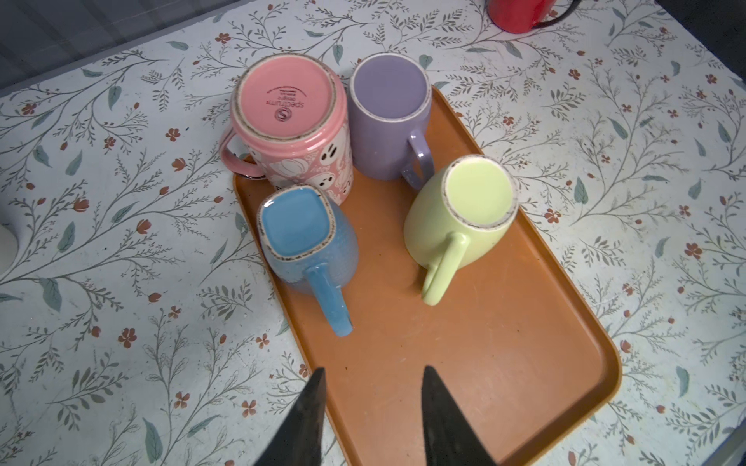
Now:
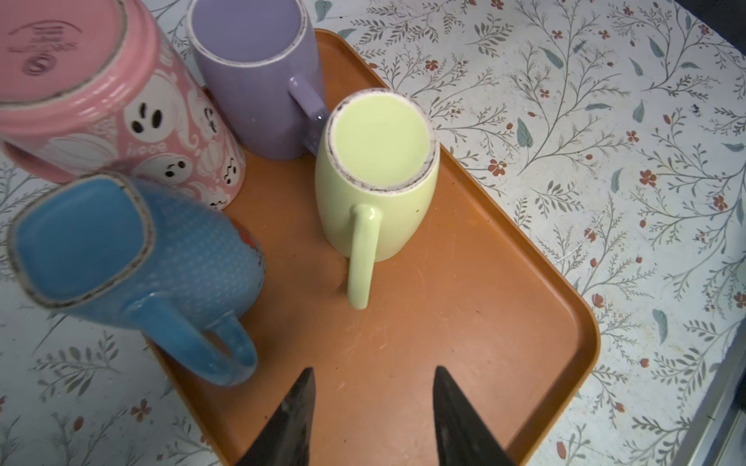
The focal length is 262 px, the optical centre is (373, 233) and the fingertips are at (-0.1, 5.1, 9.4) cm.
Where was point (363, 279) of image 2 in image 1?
[442, 284]
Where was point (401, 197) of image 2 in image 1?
[487, 233]
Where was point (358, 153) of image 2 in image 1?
[463, 198]
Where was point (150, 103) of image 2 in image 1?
[334, 143]
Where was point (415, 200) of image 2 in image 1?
[495, 237]
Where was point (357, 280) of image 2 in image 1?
[437, 284]
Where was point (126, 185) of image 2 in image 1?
[321, 194]
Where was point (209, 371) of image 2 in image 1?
[337, 321]
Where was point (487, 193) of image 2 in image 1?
[541, 236]
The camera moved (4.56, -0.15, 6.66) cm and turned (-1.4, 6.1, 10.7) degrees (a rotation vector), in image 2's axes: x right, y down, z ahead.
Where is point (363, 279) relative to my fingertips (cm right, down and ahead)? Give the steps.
In image 1: (442, 284)
Lens distortion: small
Corrected for the turn = (442, 284) rotated by (1.4, -6.1, -10.7) degrees = (420, 266)
Shift in x = 420 − 363 = 57 px
Pixels from centre = 420 − 373 = 47 px
Depth = (focal length × move right − pixels from centre × move ahead) ÷ shift = (262 × 4.56 − 47 × 6.66) ÷ 57 = (1194.72 − 313.02) ÷ 57 = 881.7 ÷ 57 = 15.5 cm
Right of the camera ≈ -0.6 cm
Down from the camera ≈ 2.5 cm
From the fingertips = (right, down, depth) − fingertips = (-0.6, 2.5, 15.5) − (-0.1, 5.1, 9.4) = (-0.5, -2.6, 6.1) cm
Would closing now pinch that exact spot? no
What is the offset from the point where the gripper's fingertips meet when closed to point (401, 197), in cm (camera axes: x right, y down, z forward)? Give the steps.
In image 1: (487, 233)
Lens distortion: small
Corrected for the turn = (487, 233) rotated by (1.4, -6.1, -10.7) degrees = (453, 209)
Shift in x = 453 − 401 = 52 px
Pixels from centre = 453 − 373 = 80 px
Depth = (focal length × move right − pixels from centre × move ahead) ÷ shift = (262 × 4.56 − 80 × 6.66) ÷ 52 = (1194.72 − 532.8) ÷ 52 = 661.92 ÷ 52 = 12.7 cm
Right of the camera = (x − centre x) × depth ÷ focal length = (401 − 373) × 12.7 ÷ 262 = 1.4 cm
Down from the camera = (y − centre y) × depth ÷ focal length = (197 − 233) × 12.7 ÷ 262 = -1.7 cm
From the fingertips = (right, down, depth) − fingertips = (1.4, -1.7, 12.7) − (-0.1, 5.1, 9.4) = (1.5, -6.8, 3.3) cm
Would closing now pinch that exact spot? no
